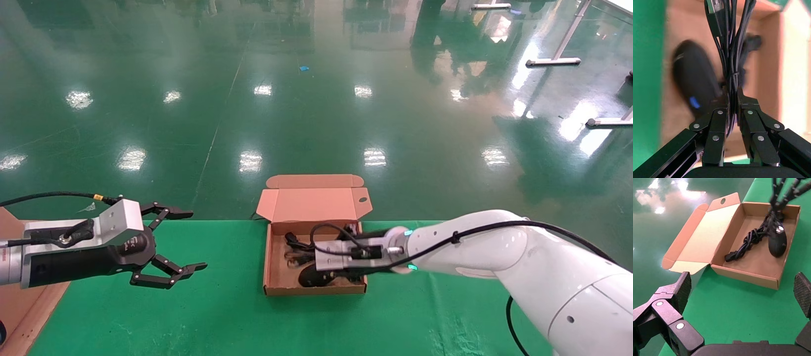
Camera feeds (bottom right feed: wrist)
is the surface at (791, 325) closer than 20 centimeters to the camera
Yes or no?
No
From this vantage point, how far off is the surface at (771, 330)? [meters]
0.359 meters
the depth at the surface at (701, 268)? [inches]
18.2 inches
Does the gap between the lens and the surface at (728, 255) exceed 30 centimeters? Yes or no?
Yes
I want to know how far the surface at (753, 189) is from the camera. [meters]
0.609 meters
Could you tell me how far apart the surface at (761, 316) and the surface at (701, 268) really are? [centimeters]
20.7 centimeters
